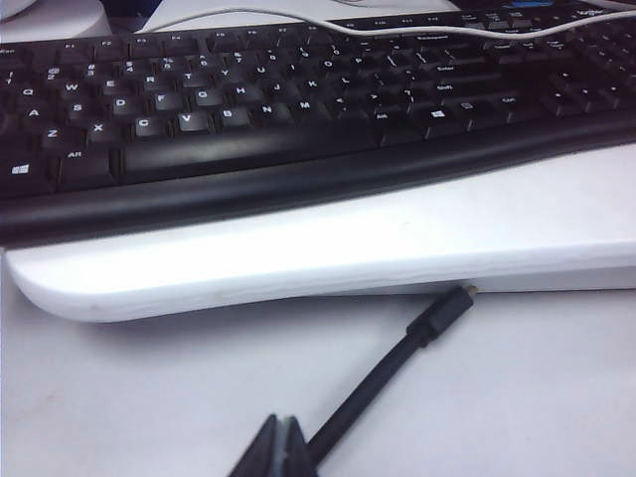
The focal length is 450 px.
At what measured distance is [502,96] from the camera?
9.22 inches

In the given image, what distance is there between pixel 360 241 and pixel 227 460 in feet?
0.33

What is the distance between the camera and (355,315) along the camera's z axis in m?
0.22

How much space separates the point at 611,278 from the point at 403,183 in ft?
0.37

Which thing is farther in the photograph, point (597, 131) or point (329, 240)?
point (597, 131)

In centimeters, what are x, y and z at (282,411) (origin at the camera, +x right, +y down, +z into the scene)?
(-1.8, 7.1, 18.6)

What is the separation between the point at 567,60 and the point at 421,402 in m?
0.21

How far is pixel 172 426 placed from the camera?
0.18 metres

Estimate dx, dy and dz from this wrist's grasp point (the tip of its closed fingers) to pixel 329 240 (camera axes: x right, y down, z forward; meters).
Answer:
(0.010, -0.037, 0.092)

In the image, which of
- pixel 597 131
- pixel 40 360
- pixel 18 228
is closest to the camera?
pixel 18 228

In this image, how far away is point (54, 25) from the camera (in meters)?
0.36

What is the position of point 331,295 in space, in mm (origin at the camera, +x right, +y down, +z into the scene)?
(2, 28, 225)

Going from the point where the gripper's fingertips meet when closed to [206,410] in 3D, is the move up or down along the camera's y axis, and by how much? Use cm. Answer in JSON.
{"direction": "down", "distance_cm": 3.2}

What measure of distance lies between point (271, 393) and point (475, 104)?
6.65 inches

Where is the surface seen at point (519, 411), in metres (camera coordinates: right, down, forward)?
(0.081, 0.072, 0.191)

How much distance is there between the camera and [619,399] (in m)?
0.20

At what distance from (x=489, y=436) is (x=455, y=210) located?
0.10 m

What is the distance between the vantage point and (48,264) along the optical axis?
17.3 centimetres

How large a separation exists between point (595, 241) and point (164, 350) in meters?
0.19

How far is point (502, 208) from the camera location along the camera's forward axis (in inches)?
8.10

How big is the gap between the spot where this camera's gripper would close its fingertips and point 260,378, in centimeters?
10.6

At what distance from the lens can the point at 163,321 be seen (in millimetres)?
215

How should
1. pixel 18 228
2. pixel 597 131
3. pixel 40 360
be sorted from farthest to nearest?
pixel 597 131 → pixel 40 360 → pixel 18 228

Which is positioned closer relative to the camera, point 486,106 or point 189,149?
point 189,149

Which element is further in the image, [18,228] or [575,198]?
[575,198]

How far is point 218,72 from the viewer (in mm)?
232

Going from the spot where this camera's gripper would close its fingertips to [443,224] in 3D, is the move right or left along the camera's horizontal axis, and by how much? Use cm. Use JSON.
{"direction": "right", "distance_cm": 6.0}
